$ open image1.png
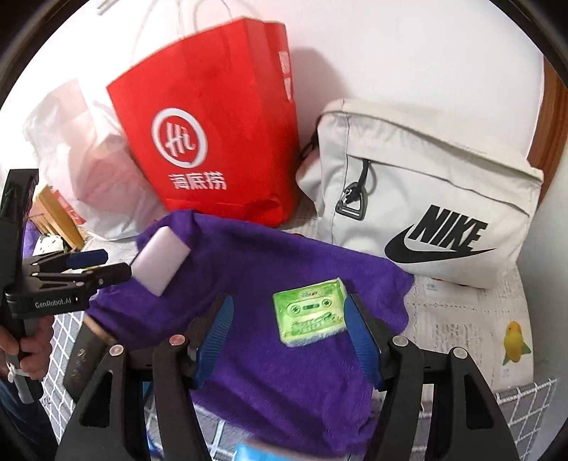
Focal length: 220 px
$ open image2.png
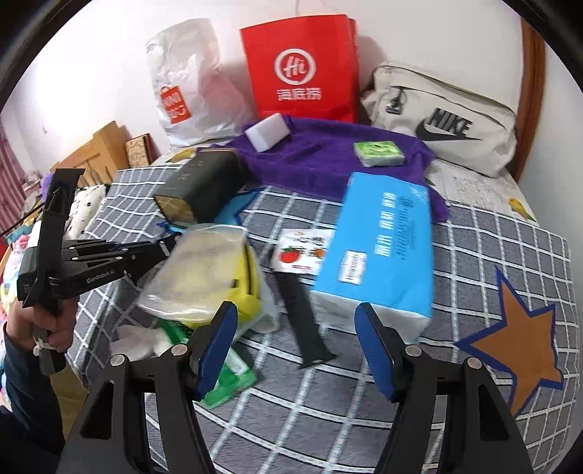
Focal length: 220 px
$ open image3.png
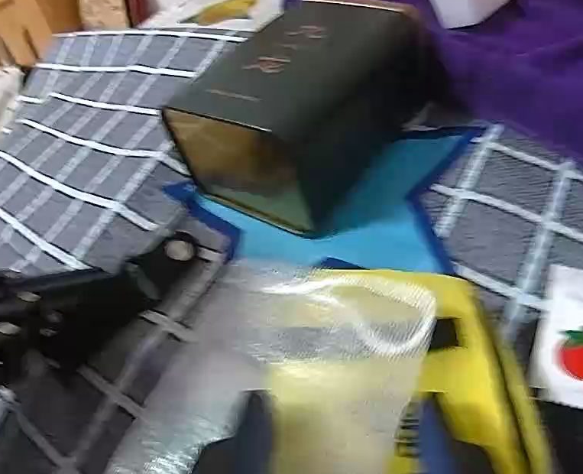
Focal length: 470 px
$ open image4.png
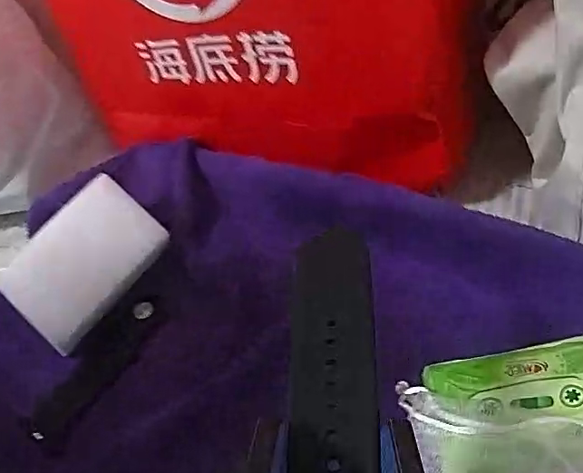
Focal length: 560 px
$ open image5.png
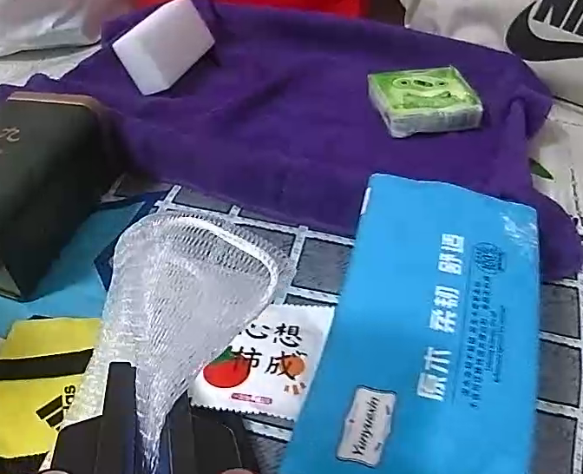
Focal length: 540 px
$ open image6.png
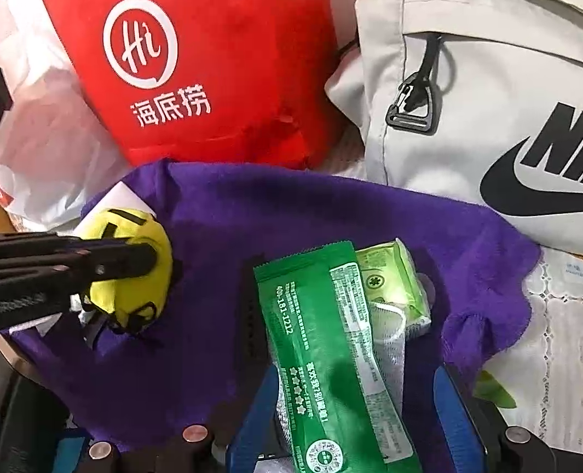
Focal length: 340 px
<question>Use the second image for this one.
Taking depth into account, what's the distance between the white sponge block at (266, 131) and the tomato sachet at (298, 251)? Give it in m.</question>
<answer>About 0.264 m</answer>
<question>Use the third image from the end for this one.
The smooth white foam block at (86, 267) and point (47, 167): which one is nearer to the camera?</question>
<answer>The smooth white foam block at (86, 267)</answer>
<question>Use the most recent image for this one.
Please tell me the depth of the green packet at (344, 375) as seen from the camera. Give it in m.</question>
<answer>About 0.138 m</answer>
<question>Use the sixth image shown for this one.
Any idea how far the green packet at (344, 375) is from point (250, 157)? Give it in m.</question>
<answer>About 0.196 m</answer>
